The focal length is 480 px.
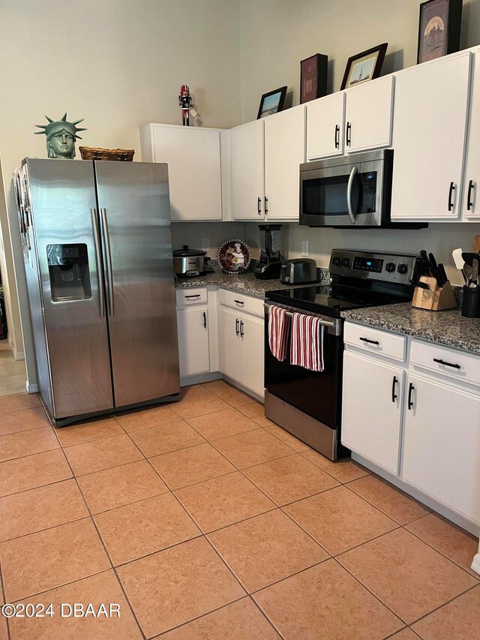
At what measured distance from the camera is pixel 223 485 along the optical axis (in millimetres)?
2590

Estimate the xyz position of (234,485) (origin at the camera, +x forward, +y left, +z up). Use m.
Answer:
(2.58, 0.03, -0.89)

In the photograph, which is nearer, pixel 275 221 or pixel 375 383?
pixel 375 383

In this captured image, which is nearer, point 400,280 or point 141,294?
point 400,280

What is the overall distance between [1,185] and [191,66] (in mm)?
2013

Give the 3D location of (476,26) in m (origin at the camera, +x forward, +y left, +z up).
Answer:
(2.39, -1.18, 1.46)

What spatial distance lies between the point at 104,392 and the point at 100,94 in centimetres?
238

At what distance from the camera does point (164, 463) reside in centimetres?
284

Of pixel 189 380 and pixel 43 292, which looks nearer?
pixel 43 292

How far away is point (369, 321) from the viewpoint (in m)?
2.39

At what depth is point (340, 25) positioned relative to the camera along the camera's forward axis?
10.7ft

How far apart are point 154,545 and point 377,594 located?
0.95 meters

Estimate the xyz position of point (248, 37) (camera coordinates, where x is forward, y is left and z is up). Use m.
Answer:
(4.29, -0.08, 2.53)

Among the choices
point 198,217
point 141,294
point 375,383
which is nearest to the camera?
point 375,383

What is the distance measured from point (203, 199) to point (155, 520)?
8.69 feet

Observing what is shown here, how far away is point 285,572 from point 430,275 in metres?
1.58

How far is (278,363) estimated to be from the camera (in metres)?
3.15

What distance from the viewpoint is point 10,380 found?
173 inches

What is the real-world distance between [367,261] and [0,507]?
252 centimetres

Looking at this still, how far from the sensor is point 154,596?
6.03 feet

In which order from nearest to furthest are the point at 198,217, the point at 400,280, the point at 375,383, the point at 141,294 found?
the point at 375,383
the point at 400,280
the point at 141,294
the point at 198,217

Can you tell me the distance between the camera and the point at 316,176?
309cm

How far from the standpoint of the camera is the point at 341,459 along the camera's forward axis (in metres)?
2.79
